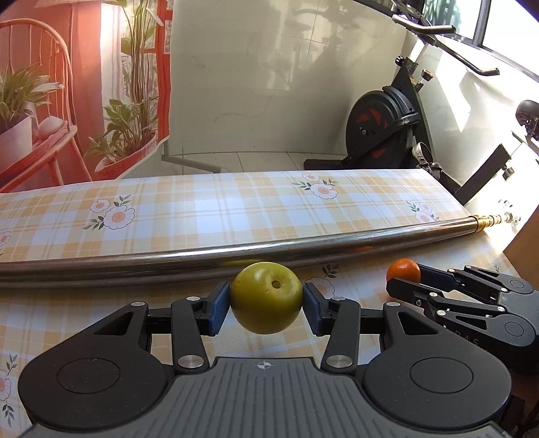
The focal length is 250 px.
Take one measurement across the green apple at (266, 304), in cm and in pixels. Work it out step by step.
True size: about 4.2 cm
Endpoints: (266, 261), (266, 334)
Size in the image = 334 - 261 = 73 px
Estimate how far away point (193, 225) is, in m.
0.262
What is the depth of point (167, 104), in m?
0.904
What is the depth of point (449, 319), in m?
0.130
